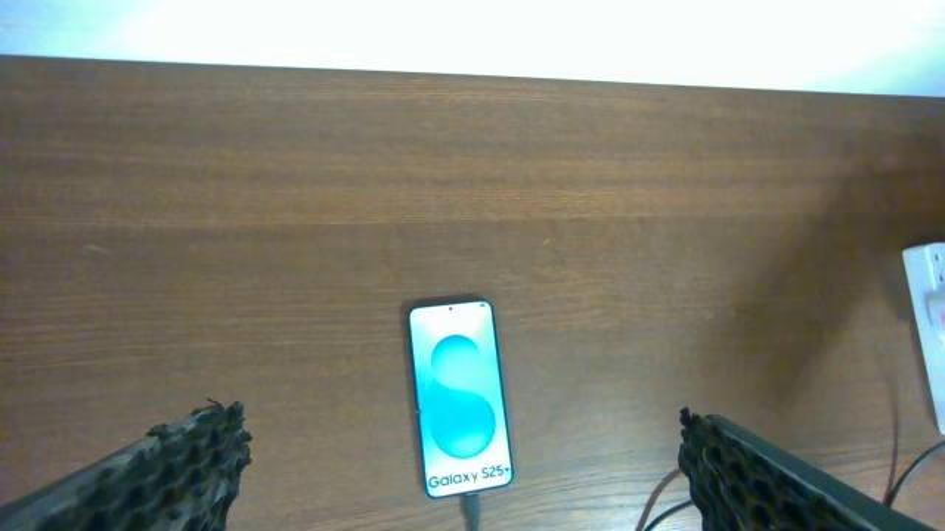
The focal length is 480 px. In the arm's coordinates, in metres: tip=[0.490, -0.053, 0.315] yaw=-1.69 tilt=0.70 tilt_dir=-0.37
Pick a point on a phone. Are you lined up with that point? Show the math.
Phone: at (454, 341)
Going straight down, the gripper lands at: (393, 385)
Gap right in the picture: about 0.049 m
Gap up in the picture: about 0.038 m
Picture right, in the arm's axes = (cos(yaw), sin(yaw)) = (cos(-1.69), sin(-1.69)) = (-0.119, -0.993)
Picture up, in the arm's axes = (-sin(yaw), cos(yaw)) = (0.993, -0.119)
Move = gap right * picture right + gap up * picture up = 0.049 * (-0.119, -0.993) + 0.038 * (0.993, -0.119) = (0.032, -0.053) m
Target = tip + move = (0.490, -0.053) + (0.032, -0.053) = (0.522, -0.106) m
Length of the move = sqrt(0.032^2 + (-0.053)^2) = 0.062 m
Lined up (within 0.02 m)? 0.062 >= 0.02, so no
